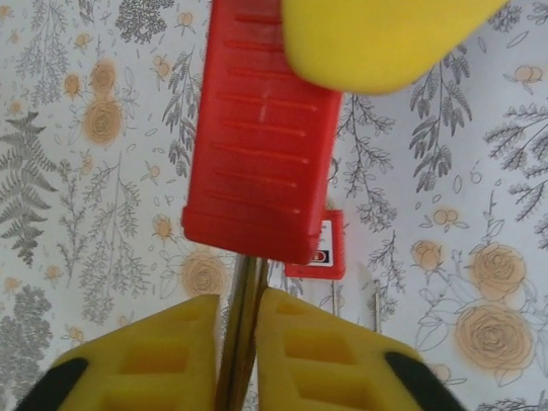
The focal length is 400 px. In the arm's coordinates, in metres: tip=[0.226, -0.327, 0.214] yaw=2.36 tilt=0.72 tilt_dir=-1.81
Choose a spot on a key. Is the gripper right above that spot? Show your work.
Key: at (241, 321)
Spot straight below the gripper: (352, 256)
Gap right in the image ≈ 0.006 m, after correcting for the viewing angle (in raw pixels, the point is left of the landing spot)
Gap up in the image ≈ 0.001 m
Image right, in the arm's axes = (cos(yaw), sin(yaw)) = (cos(2.36), sin(2.36)) = (-0.710, 0.704)
Image up, in the arm's axes = (-sin(yaw), cos(yaw)) = (-0.704, -0.710)
Move = gap right · image right + gap up · image up = 0.006 · (-0.710, 0.704) + 0.001 · (-0.704, -0.710) = (-0.005, 0.004) m
New position = tip + move = (0.226, -0.327) + (-0.005, 0.004) = (0.221, -0.323) m
Distance to move = √((-0.005)² + 0.004²) = 0.006 m
Lined up (within 0.02 m)? 0.006 < 0.02, so yes
